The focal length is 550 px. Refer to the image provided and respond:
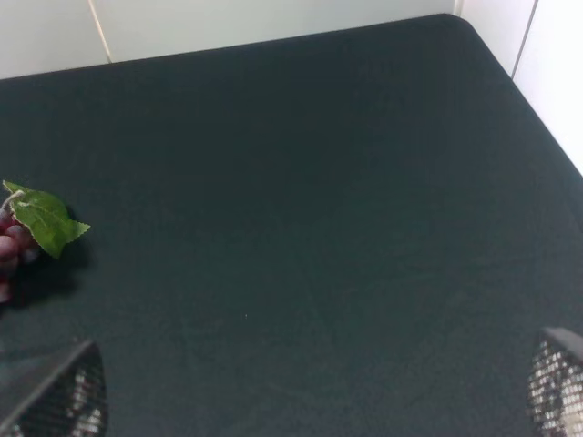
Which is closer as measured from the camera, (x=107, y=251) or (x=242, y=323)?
(x=242, y=323)

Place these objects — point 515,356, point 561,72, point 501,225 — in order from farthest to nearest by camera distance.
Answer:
1. point 561,72
2. point 501,225
3. point 515,356

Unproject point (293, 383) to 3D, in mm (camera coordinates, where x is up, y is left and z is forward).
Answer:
(-110, 0, 374)

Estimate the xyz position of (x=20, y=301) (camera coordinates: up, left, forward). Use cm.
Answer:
(-6.2, 20.5, 42.1)

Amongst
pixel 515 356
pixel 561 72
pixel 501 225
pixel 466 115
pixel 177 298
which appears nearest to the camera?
pixel 515 356

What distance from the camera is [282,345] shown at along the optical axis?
0.39 m

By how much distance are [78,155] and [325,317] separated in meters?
0.29

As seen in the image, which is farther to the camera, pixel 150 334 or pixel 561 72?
pixel 561 72

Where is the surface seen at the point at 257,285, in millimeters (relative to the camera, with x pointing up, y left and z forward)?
(-50, 28, 426)

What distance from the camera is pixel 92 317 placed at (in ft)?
1.35

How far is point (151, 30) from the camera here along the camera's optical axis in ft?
1.98

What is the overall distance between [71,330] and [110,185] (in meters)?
0.15

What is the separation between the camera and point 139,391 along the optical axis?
373 mm

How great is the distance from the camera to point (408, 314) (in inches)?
16.03

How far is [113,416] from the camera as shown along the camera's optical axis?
1.184ft

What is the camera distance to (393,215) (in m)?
0.47

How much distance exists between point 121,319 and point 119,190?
13.4cm

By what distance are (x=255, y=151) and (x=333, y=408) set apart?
257 millimetres

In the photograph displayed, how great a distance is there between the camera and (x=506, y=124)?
0.54 meters

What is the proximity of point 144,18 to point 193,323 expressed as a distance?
355 millimetres

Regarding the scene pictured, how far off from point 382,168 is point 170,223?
0.20 meters

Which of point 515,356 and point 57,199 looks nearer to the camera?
point 515,356

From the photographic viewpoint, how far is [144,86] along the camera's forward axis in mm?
595
